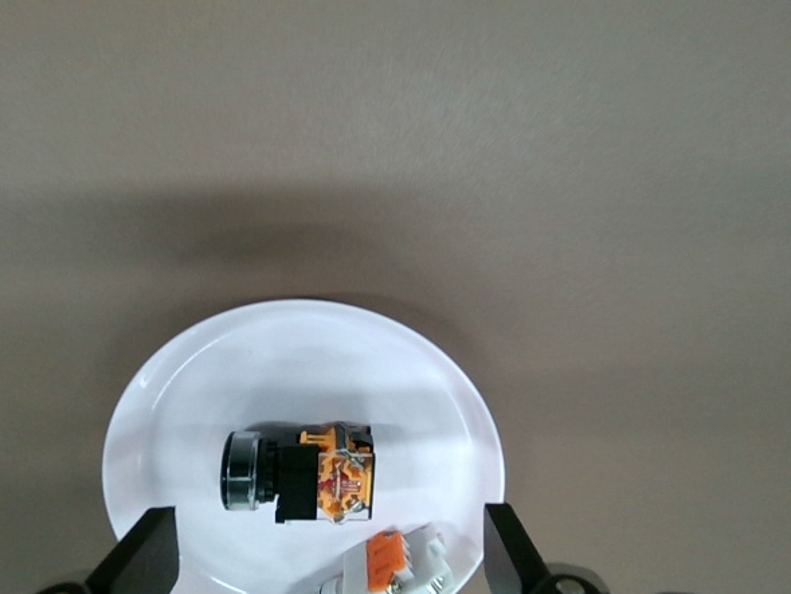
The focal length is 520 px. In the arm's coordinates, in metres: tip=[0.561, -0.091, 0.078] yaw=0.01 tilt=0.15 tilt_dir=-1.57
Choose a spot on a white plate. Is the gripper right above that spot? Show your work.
White plate: pixel (188, 390)
Going straight down, the gripper lands at: (339, 403)
Error right in the picture ≈ -0.069 m
Error up in the picture ≈ 0.010 m
Picture right, in the arm's axes = (cos(yaw), sin(yaw)) = (cos(0.01), sin(0.01)) = (1.000, 0.010)
Picture up, in the arm's axes = (-sin(yaw), cos(yaw)) = (-0.010, 1.000)
Move = error right × picture right + error up × picture up = -0.069 × (1.000, 0.010) + 0.010 × (-0.010, 1.000) = (-0.069, 0.009) m
New position = tip + move = (0.561, -0.091) + (-0.069, 0.009) = (0.492, -0.082) m
Distance to move = √((-0.069)² + 0.009²) = 0.070 m
Lined up (within 0.02 m)? 0.070 ≥ 0.02, so no
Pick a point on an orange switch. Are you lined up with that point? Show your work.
Orange switch: pixel (301, 473)
Going straight down, the gripper lands at: (339, 403)
Error right in the picture ≈ -0.016 m
Error up in the picture ≈ -0.022 m
Picture right, in the arm's axes = (cos(yaw), sin(yaw)) = (cos(0.01), sin(0.01)) = (1.000, 0.010)
Picture up, in the arm's axes = (-sin(yaw), cos(yaw)) = (-0.010, 1.000)
Move = error right × picture right + error up × picture up = -0.016 × (1.000, 0.010) + (-0.022) × (-0.010, 1.000) = (-0.016, -0.022) m
New position = tip + move = (0.561, -0.091) + (-0.016, -0.022) = (0.545, -0.113) m
Distance to move = √((-0.016)² + (-0.022)²) = 0.027 m
Lined up (within 0.02 m)? 0.027 ≥ 0.02, so no
